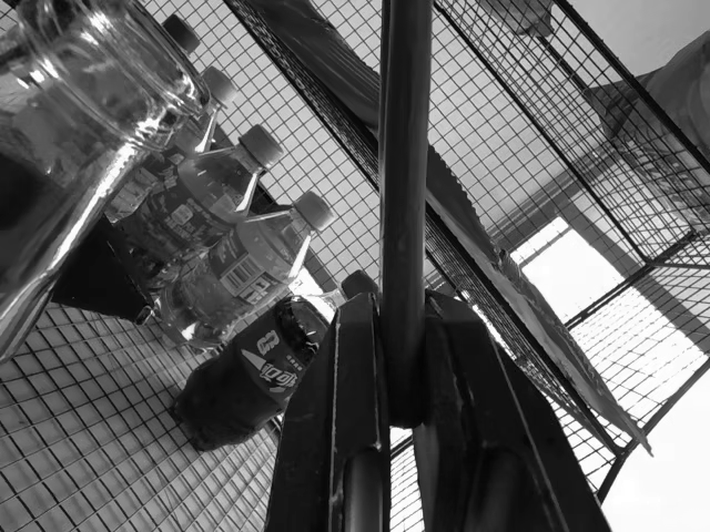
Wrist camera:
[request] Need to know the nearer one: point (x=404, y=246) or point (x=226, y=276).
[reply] That would be point (x=404, y=246).
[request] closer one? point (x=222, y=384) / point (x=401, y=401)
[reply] Pretty sure it's point (x=401, y=401).
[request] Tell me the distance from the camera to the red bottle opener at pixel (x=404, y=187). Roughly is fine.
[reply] I'd say 0.07m.
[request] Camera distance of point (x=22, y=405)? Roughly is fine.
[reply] About 0.20m from the camera.
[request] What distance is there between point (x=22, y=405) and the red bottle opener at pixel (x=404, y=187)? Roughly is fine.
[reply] Somewhere around 0.22m.
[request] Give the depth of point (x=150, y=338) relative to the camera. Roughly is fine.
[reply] 0.31m from the camera.
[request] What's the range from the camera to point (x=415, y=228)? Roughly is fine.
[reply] 0.07m from the camera.
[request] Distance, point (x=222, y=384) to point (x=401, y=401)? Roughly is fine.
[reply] 0.22m or so.
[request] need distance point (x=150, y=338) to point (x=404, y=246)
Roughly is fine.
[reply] Roughly 0.29m in a straight line.
